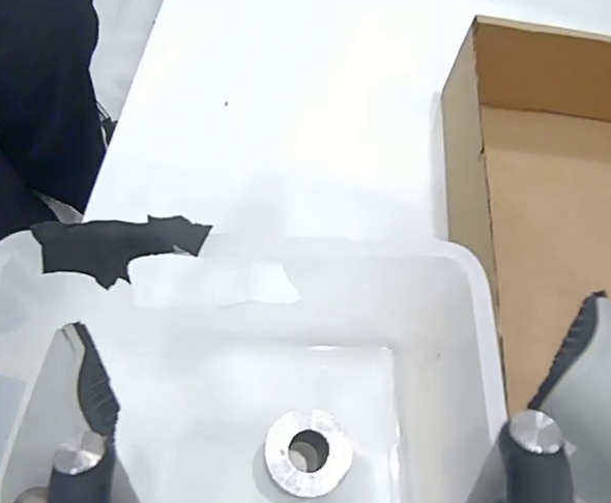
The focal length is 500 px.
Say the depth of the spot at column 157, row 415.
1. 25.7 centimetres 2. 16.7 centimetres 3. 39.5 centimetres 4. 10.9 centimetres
1
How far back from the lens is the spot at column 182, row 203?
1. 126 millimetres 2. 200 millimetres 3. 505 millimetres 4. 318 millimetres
4
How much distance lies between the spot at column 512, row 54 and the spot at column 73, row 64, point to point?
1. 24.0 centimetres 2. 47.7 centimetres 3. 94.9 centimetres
2
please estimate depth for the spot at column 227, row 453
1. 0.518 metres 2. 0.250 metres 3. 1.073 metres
2
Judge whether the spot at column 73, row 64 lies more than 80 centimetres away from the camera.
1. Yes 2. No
2
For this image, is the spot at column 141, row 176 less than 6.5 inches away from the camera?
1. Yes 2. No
2
